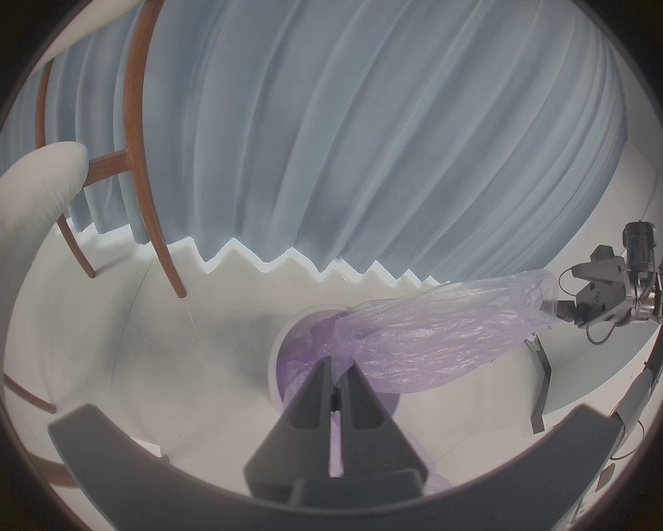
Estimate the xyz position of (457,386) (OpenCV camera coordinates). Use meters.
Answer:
(0.519, 0.493, 0.559)

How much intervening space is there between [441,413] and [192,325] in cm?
83.8

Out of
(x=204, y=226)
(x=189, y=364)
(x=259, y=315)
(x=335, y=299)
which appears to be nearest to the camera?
(x=189, y=364)

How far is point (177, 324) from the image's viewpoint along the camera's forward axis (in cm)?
35.9

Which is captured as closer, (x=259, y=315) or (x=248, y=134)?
(x=248, y=134)

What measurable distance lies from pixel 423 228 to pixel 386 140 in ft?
1.249

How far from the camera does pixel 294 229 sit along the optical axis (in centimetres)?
57.1

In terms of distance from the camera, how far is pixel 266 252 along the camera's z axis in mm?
547

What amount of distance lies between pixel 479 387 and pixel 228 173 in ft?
4.072

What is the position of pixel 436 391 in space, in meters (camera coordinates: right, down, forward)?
(0.385, 0.458, 0.521)

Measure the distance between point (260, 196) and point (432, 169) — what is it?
46.4 cm

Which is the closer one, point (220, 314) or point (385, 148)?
point (385, 148)

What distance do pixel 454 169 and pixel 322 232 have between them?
47.9 centimetres

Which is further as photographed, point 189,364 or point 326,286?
point 326,286

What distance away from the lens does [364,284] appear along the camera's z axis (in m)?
0.727

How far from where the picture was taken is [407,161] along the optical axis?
1.410 ft

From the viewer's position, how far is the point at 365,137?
0.354 meters

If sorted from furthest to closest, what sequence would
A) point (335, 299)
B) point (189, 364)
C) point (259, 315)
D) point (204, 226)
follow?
point (335, 299) > point (259, 315) > point (204, 226) > point (189, 364)

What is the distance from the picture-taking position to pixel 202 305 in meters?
0.421

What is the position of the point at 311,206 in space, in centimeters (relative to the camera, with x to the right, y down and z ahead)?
(-6.0, -17.7, 51.9)

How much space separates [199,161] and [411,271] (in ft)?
2.881

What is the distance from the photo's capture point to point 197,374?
31.6 cm

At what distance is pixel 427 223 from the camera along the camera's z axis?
59.8 cm
